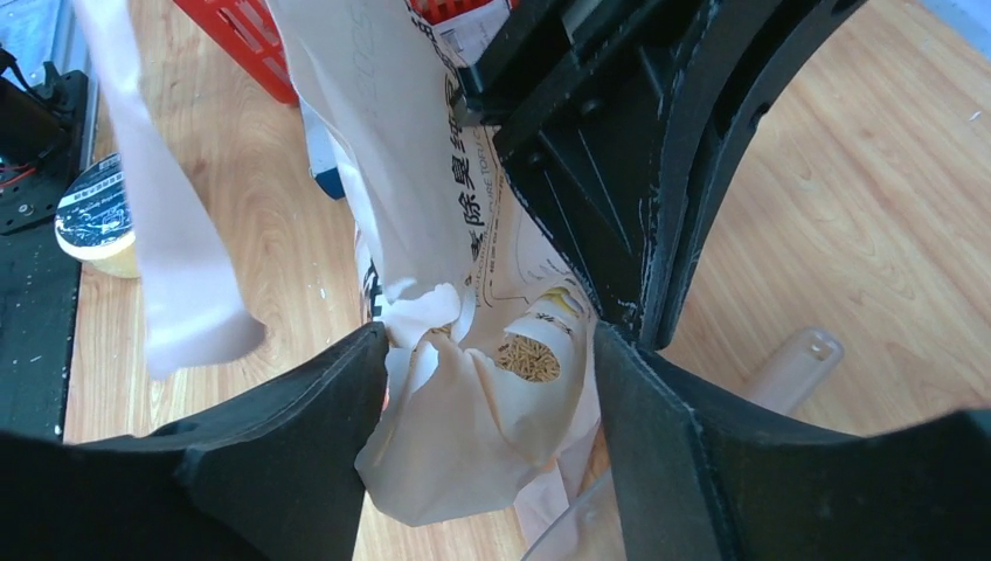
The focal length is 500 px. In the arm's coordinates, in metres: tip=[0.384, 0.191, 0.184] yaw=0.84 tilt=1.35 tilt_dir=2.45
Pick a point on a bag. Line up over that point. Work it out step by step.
Bag: at (469, 455)
Where the gripper would land: (525, 435)
Offset right in the picture: about -0.001 m
Offset up in the picture: about -0.032 m
Picture right, in the arm's axes = (cos(yaw), sin(yaw)) = (cos(0.84), sin(0.84)) = (0.667, 0.745)
Picture up, in the arm's axes = (-sin(yaw), cos(yaw)) = (-0.745, 0.667)
Move = offset right * picture right + offset up * picture up = -0.001 * (0.667, 0.745) + (-0.032) * (-0.745, 0.667) = (0.023, -0.022) m
Target = tip + move = (0.384, 0.191) + (0.023, -0.022) = (0.407, 0.169) m
Distance to move = sqrt(0.023^2 + (-0.022)^2) = 0.032 m
Lined up before the move (within 0.02 m)? 0.032 >= 0.02, so no
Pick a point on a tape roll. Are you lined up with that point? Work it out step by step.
Tape roll: at (94, 234)
Where the gripper would land: (525, 435)
Offset right in the picture: about -0.331 m
Offset up in the picture: about 0.153 m
Picture right, in the arm's axes = (cos(yaw), sin(yaw)) = (cos(0.84), sin(0.84)) = (0.667, 0.745)
Picture up, in the arm's axes = (-sin(yaw), cos(yaw)) = (-0.745, 0.667)
Move = offset right * picture right + offset up * picture up = -0.331 * (0.667, 0.745) + 0.153 * (-0.745, 0.667) = (-0.335, -0.145) m
Target = tip + move = (0.384, 0.191) + (-0.335, -0.145) = (0.049, 0.046) m
Distance to move = sqrt((-0.335)^2 + (-0.145)^2) = 0.365 m
Lined up (within 0.02 m)? 0.365 >= 0.02, so no
